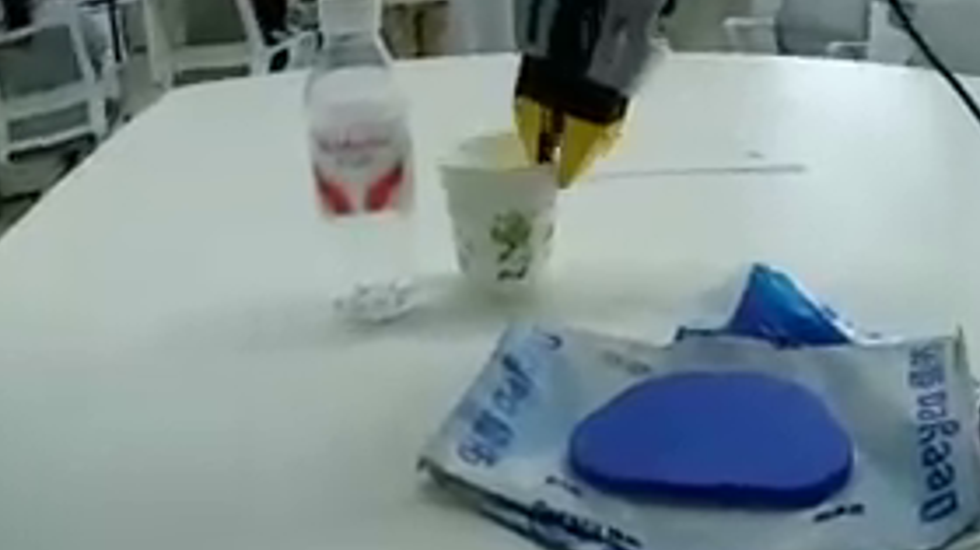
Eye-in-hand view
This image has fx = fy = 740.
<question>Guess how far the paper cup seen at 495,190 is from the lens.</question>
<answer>Approximately 38 centimeters.</answer>
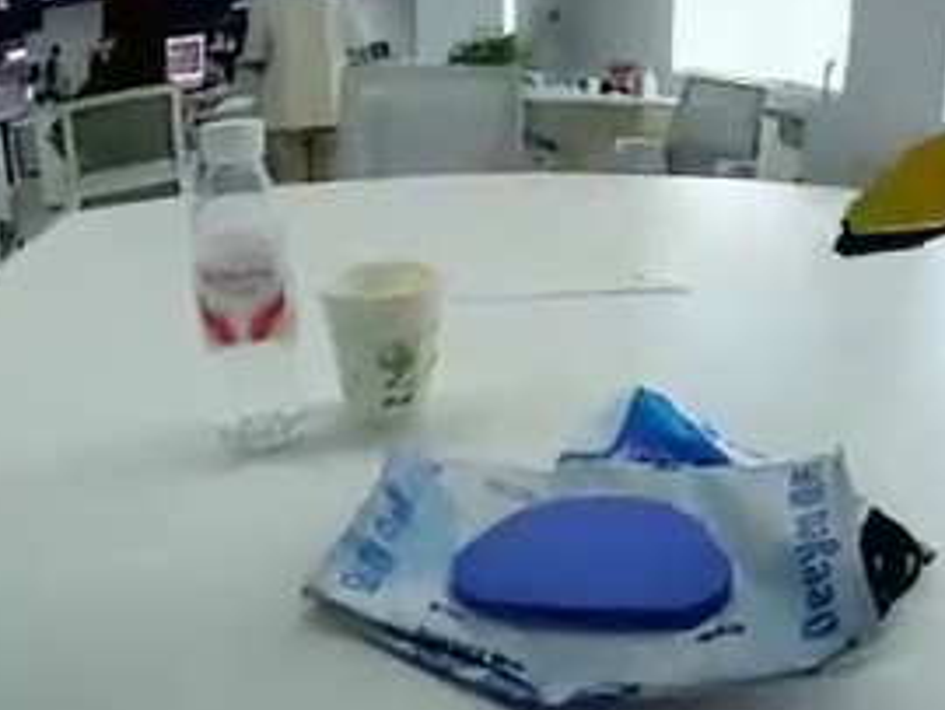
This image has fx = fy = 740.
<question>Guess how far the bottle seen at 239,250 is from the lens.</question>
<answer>Approximately 34 centimeters.</answer>
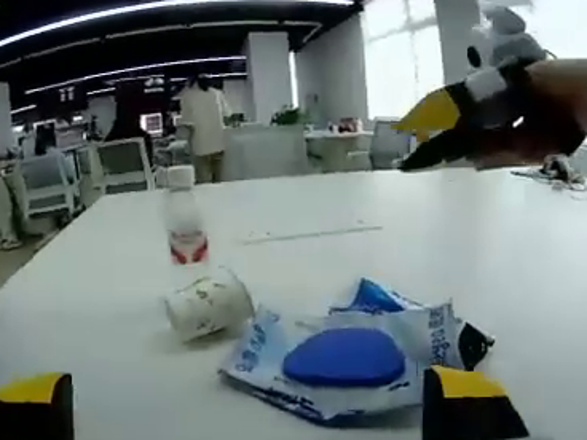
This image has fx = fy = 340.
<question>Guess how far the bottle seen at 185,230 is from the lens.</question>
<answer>Approximately 39 centimeters.</answer>
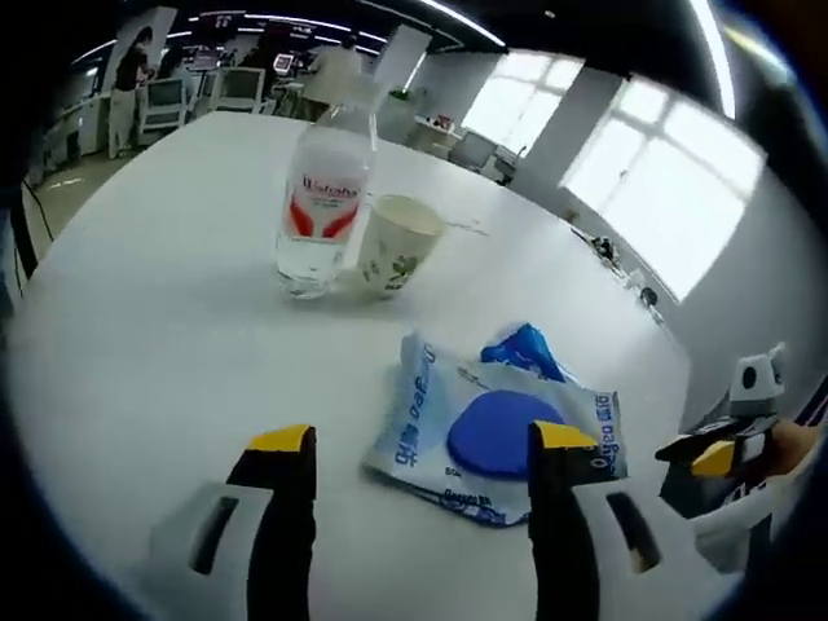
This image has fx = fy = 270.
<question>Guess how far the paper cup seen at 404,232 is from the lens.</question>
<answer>Approximately 20 centimeters.</answer>
